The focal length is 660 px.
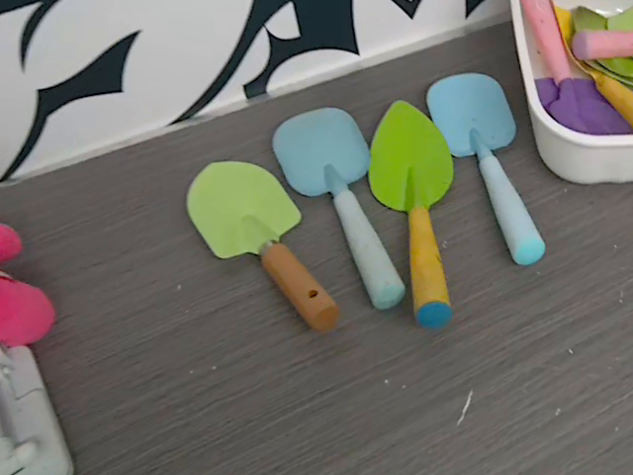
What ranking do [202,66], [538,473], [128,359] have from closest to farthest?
[538,473] → [128,359] → [202,66]

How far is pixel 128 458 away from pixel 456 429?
0.21 m

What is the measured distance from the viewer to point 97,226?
1.915 feet

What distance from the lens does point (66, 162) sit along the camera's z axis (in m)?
0.66

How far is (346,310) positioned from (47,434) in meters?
0.20

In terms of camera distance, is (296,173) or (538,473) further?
(296,173)

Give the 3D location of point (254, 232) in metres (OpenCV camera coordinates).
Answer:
(-0.043, -0.006, 0.545)

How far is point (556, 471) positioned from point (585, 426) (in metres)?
0.04

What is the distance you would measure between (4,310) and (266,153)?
0.22 meters

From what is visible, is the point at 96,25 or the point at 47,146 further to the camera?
the point at 47,146

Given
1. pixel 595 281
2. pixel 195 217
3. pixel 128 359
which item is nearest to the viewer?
pixel 595 281

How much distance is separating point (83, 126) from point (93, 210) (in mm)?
90

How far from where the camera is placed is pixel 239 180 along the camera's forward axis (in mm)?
576

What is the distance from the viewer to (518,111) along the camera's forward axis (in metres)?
0.58

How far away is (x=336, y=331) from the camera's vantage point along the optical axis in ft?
1.61

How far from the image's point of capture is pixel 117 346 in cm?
51.8

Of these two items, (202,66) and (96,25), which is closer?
(96,25)

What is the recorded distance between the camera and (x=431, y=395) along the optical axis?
1.484 ft

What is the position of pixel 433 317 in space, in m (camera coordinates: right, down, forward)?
(0.083, 0.050, 0.451)

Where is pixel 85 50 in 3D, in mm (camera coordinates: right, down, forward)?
(-184, -148, 591)

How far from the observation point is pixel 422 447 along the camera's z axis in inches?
17.14

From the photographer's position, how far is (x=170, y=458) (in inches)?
18.30

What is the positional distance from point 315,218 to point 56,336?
0.20 m
